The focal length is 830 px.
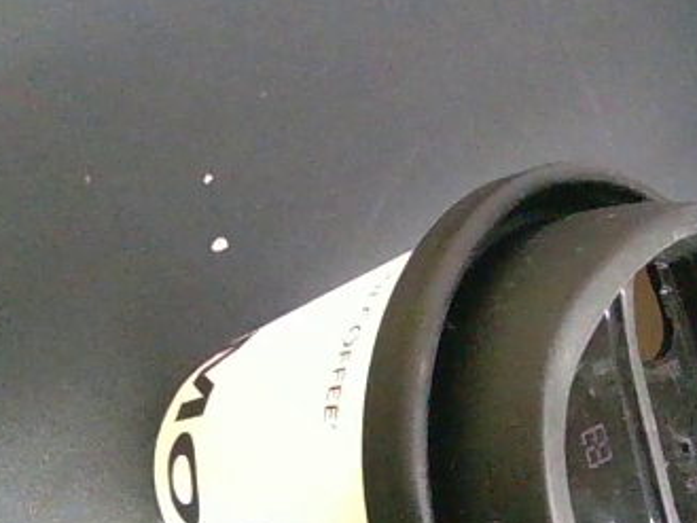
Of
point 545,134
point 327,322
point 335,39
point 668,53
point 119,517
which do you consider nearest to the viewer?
point 327,322

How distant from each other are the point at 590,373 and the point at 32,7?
0.159 m

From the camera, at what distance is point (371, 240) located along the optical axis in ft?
0.802

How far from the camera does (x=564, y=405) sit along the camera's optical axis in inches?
3.76

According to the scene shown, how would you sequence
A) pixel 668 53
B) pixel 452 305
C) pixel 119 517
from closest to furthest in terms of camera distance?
pixel 452 305 → pixel 119 517 → pixel 668 53

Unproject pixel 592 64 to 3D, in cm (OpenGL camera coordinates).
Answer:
(9.5, 7.7, -32.7)

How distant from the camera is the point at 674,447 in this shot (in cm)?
11.9

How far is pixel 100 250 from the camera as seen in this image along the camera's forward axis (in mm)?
196

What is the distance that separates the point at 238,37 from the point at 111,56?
0.038 m

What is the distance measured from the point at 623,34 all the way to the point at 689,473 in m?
0.265

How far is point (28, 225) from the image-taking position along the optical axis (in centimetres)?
18.8

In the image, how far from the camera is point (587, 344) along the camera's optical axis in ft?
0.350

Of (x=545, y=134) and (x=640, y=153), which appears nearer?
(x=545, y=134)

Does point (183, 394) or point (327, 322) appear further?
point (183, 394)

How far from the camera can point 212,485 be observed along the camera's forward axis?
0.155 metres

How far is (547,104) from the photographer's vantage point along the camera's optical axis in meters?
0.306

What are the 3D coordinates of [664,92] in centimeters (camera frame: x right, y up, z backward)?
(13.4, 7.2, -35.5)

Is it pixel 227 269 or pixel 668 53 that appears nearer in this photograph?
pixel 227 269

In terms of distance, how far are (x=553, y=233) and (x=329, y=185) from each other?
0.132 m

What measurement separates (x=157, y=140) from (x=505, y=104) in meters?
0.133

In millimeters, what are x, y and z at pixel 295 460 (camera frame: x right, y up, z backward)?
(-8, -30, -124)

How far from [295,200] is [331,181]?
14 mm

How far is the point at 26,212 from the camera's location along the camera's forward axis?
0.188 meters
